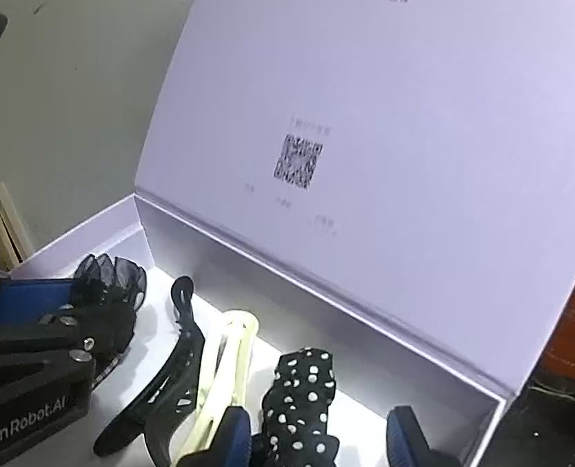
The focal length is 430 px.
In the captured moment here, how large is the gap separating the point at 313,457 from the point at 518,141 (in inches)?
4.87

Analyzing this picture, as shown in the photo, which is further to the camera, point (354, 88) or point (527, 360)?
point (354, 88)

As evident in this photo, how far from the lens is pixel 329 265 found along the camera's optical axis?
168mm

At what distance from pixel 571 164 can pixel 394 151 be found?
0.063 m

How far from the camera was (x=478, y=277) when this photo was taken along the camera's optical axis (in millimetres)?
132

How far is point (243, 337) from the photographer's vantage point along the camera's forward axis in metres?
0.177

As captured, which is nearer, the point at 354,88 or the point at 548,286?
the point at 548,286

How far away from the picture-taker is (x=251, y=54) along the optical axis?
0.193 m

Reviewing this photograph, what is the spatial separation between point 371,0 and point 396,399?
169 millimetres

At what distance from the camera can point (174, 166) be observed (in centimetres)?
22.6

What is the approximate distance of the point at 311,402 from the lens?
14.2 centimetres

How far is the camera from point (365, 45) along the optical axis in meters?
0.157

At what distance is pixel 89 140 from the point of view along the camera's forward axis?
0.486 metres

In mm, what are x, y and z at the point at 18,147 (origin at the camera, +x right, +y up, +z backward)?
(-420, 153, -562)

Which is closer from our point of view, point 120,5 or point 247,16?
point 247,16

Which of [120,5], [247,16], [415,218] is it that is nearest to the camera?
[415,218]

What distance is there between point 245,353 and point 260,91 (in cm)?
11.8

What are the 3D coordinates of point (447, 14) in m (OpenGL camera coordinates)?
(0.057, 0.085, -0.136)

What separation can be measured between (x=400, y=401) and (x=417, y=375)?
0.021 meters

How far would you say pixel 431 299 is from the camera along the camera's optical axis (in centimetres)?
14.2

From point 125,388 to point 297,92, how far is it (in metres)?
0.165

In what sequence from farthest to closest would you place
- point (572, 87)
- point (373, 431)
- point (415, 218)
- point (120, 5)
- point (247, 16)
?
point (120, 5) → point (247, 16) → point (373, 431) → point (415, 218) → point (572, 87)

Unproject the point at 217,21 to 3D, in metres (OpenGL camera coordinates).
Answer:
(-0.039, 0.117, -0.209)
